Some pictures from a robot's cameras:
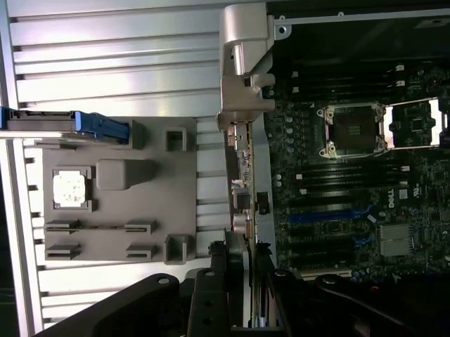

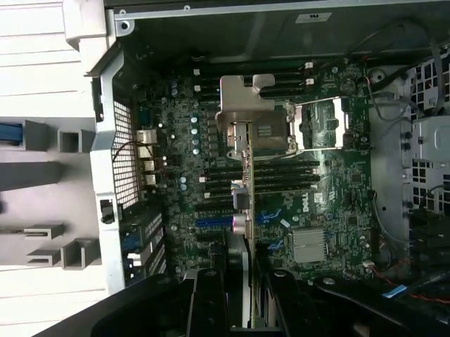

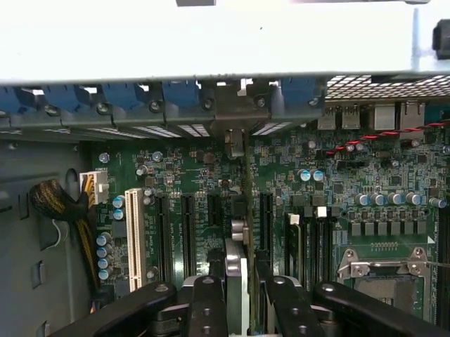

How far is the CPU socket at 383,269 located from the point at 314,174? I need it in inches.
3.9 inches

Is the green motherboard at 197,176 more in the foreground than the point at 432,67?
no

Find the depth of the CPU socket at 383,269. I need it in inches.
8.6 inches

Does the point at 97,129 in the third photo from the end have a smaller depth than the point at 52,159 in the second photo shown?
yes

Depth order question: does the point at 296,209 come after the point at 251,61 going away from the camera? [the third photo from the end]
yes

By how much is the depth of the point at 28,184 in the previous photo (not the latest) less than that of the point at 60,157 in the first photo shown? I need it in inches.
2.9 inches

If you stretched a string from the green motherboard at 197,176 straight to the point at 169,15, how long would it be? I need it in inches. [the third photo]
6.2 inches

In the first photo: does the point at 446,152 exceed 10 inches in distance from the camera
yes

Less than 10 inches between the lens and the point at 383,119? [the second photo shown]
no

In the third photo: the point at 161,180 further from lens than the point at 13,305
yes

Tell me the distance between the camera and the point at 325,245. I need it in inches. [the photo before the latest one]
14.7 inches

